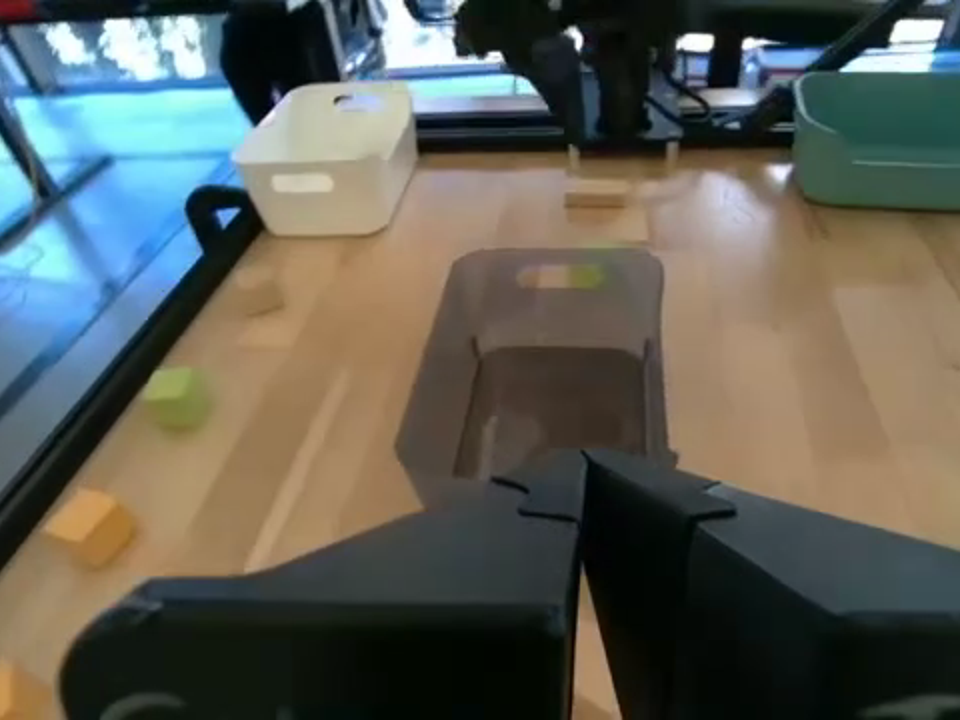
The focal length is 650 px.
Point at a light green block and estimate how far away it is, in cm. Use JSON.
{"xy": [177, 393], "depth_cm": 44.4}
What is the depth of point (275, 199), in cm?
60.7
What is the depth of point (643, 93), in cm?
69.6
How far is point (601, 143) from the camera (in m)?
0.716
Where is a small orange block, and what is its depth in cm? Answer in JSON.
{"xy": [91, 523], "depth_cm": 36.7}
